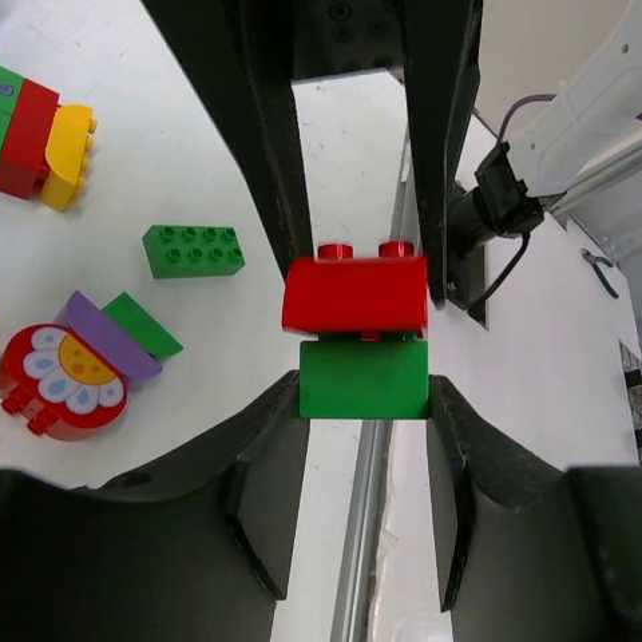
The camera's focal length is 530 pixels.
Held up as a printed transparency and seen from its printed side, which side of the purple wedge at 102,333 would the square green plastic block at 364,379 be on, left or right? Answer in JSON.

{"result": "right"}

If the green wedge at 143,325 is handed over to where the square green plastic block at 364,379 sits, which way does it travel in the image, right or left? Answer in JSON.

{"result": "right"}

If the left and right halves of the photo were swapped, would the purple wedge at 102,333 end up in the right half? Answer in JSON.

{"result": "yes"}

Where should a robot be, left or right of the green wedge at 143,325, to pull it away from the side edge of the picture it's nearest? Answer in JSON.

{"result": "right"}

